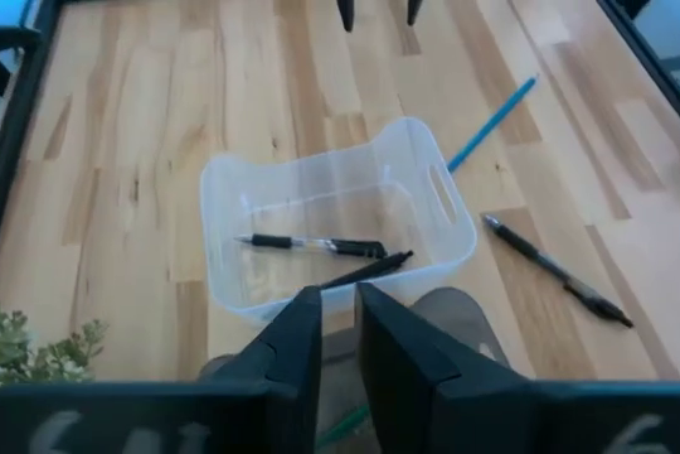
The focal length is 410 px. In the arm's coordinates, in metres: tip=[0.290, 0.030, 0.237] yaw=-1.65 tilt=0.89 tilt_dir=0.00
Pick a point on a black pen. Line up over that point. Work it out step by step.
Black pen: at (600, 307)
Where the gripper would land: (342, 416)
Error right in the picture ≈ 0.217 m
Error up in the picture ≈ 0.079 m
Picture right, in the arm's axes = (cos(yaw), sin(yaw)) = (cos(-1.65), sin(-1.65)) = (-0.079, -0.997)
Picture up, in the arm's axes = (-sin(yaw), cos(yaw)) = (0.997, -0.079)
Move = error right × picture right + error up × picture up = 0.217 × (-0.079, -0.997) + 0.079 × (0.997, -0.079) = (0.062, -0.223) m
Target = tip + move = (0.290, 0.030) + (0.062, -0.223) = (0.352, -0.193) m
Length of the move = √(0.062² + (-0.223)²) = 0.231 m
Lined up to begin with (within 0.02 m)? 0.231 ≥ 0.02, so no
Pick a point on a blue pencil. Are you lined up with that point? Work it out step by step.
Blue pencil: at (515, 98)
Where the gripper would land: (342, 416)
Error right in the picture ≈ 0.210 m
Error up in the picture ≈ 0.318 m
Picture right, in the arm's axes = (cos(yaw), sin(yaw)) = (cos(-1.65), sin(-1.65)) = (-0.079, -0.997)
Picture up, in the arm's axes = (-sin(yaw), cos(yaw)) = (0.997, -0.079)
Move = error right × picture right + error up × picture up = 0.210 × (-0.079, -0.997) + 0.318 × (0.997, -0.079) = (0.300, -0.234) m
Target = tip + move = (0.290, 0.030) + (0.300, -0.234) = (0.590, -0.204) m
Length of the move = √(0.300² + (-0.234)²) = 0.380 m
Lined up (within 0.02 m)? 0.380 ≥ 0.02, so no
